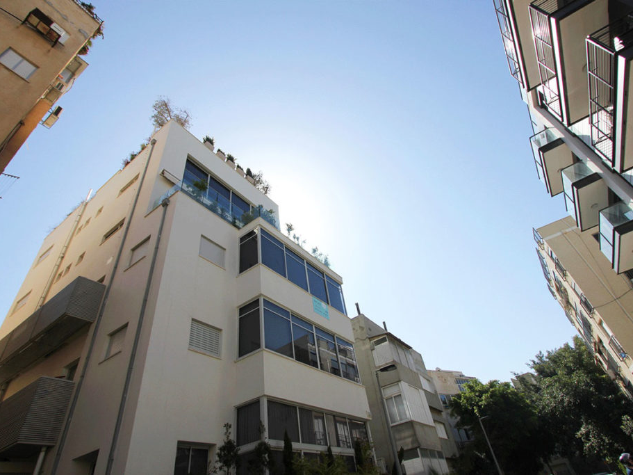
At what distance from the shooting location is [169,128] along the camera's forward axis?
18466 millimetres

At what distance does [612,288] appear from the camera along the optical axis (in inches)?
771

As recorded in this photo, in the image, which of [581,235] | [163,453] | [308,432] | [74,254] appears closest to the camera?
[163,453]

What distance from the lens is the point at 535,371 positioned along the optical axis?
39650 millimetres

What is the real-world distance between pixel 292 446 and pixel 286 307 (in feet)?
16.0

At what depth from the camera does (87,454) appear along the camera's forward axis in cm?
898

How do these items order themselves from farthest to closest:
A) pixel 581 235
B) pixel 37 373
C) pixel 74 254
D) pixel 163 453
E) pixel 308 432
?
pixel 581 235, pixel 74 254, pixel 37 373, pixel 308 432, pixel 163 453

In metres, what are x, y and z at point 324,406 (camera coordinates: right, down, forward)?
(0.30, 6.10, 12.08)

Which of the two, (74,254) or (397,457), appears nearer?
(397,457)

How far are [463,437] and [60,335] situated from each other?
154ft

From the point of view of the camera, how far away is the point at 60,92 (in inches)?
725

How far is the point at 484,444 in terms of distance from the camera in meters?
31.1

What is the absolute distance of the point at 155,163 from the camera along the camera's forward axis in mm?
16982

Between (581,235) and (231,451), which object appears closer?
(231,451)

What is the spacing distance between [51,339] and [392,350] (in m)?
19.8

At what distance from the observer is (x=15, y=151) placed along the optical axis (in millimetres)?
14686

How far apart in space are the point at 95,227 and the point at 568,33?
22.5 m

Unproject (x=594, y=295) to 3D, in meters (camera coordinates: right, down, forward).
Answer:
(16.77, 3.52, 19.99)

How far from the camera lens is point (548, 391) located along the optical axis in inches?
1179

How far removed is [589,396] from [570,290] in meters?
9.31

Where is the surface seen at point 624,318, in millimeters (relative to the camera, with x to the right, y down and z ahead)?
(17031, 4458, 18311)

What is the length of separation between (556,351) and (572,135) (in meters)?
30.5

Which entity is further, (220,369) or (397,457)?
(397,457)
